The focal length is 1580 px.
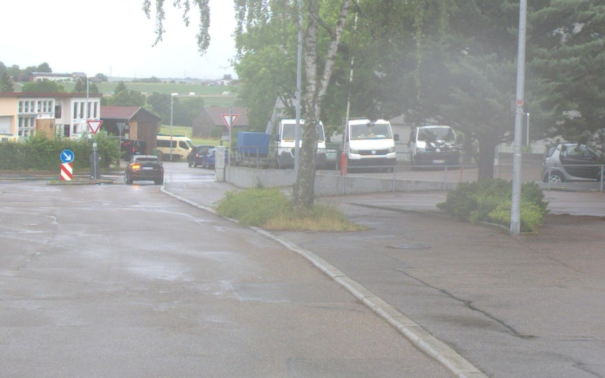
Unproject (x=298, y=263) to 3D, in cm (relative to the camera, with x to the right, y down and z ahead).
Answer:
(-6, 109, 2329)

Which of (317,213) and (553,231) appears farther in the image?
(317,213)

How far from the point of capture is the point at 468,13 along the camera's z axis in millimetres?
33129

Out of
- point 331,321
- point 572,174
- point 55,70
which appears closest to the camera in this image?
point 331,321

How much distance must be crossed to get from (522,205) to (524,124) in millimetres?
3520

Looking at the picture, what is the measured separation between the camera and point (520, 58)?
33093 millimetres

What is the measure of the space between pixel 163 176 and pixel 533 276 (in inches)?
2347

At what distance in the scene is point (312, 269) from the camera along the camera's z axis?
869 inches

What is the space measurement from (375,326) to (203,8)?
1998 centimetres

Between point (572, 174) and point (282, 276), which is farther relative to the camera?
point (572, 174)

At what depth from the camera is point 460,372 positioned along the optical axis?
11.1m

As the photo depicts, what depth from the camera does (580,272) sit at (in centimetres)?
2145

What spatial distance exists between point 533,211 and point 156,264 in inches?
339

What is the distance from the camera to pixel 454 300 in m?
16.9

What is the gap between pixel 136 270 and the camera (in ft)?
69.9

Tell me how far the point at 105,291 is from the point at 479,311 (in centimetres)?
475

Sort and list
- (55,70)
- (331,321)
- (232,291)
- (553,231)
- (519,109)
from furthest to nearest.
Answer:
(55,70) > (519,109) > (553,231) > (232,291) > (331,321)

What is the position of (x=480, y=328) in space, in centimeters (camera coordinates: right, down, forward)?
(155, 121, 1382)

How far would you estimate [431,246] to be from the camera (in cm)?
2671

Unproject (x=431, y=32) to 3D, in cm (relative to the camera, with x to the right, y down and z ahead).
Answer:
(282, -339, 3452)

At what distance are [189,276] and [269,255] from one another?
4.23m

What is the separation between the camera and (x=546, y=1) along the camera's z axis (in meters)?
34.1

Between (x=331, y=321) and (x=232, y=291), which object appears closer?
(x=331, y=321)
